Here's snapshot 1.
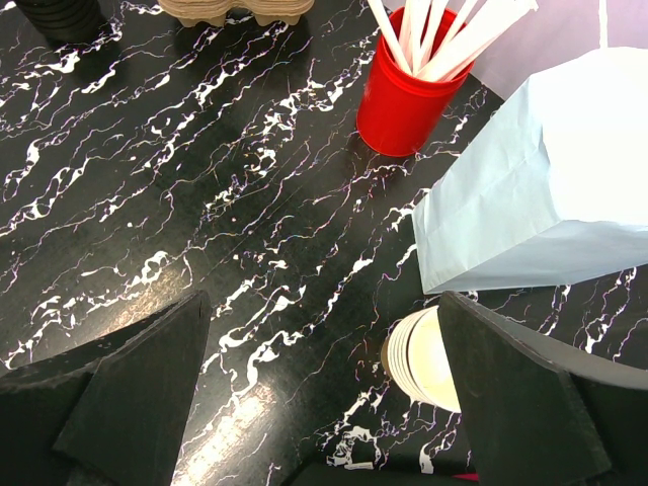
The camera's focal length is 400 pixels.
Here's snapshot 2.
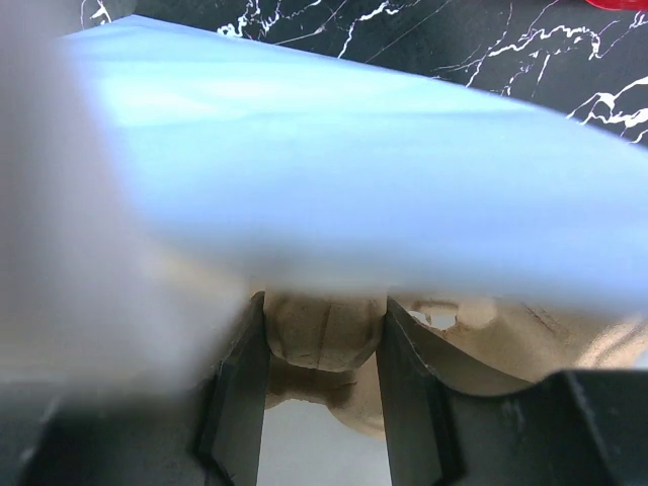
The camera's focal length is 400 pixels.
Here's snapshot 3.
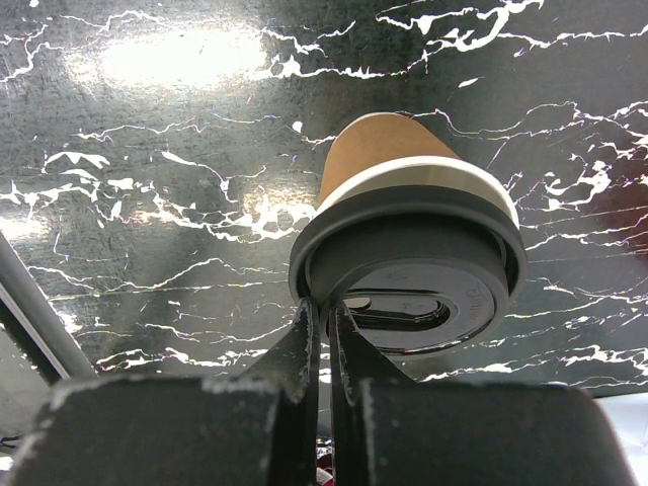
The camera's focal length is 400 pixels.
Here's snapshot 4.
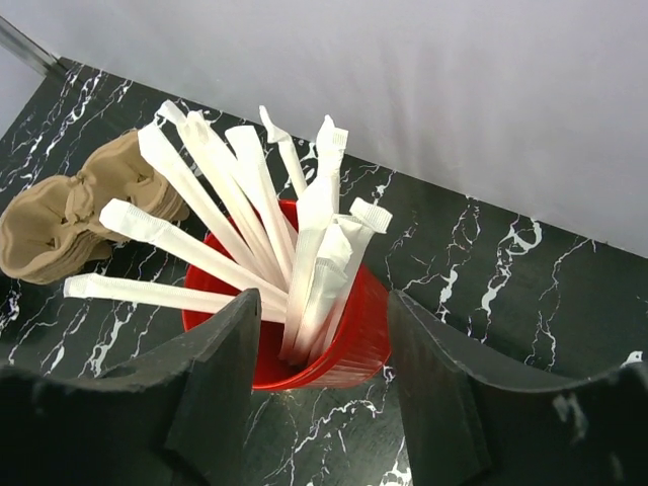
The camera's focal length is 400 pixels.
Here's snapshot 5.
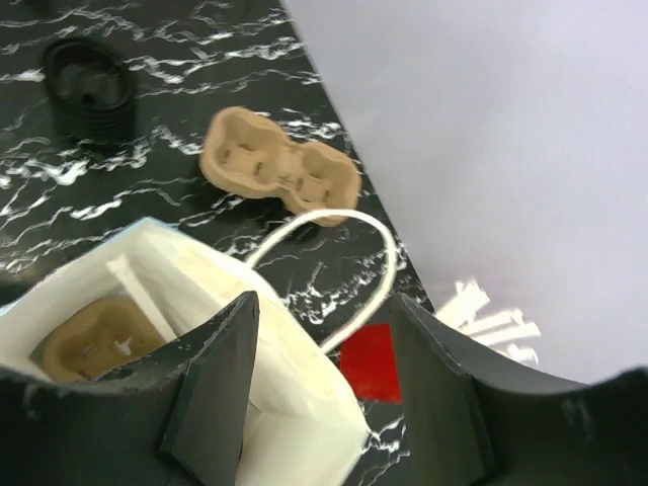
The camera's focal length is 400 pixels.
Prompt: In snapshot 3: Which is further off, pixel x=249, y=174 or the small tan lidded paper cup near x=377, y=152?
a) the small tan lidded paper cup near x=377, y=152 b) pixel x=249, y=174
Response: b

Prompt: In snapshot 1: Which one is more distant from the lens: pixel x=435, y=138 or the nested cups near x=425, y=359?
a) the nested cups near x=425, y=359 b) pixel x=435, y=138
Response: b

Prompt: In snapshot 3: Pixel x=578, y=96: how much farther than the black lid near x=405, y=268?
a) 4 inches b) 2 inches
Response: a

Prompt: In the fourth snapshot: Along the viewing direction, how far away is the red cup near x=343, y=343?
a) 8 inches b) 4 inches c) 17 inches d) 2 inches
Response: a

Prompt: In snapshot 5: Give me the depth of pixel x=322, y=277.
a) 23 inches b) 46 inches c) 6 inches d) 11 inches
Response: a

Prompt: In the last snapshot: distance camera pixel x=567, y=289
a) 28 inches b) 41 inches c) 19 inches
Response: c

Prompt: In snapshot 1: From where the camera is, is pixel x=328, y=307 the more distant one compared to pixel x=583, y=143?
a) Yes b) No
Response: a

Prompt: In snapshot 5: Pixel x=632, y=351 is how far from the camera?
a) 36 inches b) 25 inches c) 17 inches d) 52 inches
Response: c

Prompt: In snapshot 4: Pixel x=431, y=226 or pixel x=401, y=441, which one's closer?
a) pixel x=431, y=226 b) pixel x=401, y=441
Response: b

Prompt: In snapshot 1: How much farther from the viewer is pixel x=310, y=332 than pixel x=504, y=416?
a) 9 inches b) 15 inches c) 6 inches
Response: b

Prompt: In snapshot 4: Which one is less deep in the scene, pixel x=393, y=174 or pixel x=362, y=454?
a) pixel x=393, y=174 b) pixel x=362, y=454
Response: b

